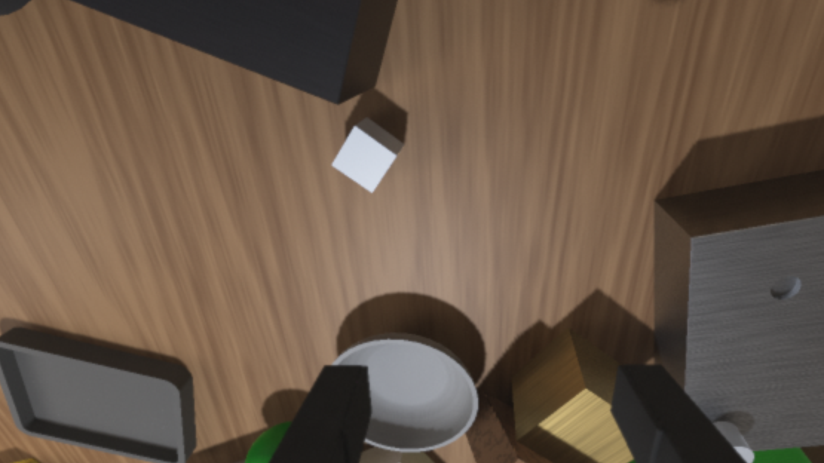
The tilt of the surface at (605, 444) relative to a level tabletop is 0 deg.
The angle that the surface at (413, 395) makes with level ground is 1 deg.
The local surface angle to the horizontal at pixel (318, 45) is 0 deg.
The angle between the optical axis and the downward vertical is 26 deg.
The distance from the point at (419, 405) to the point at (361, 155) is 7.1 inches.
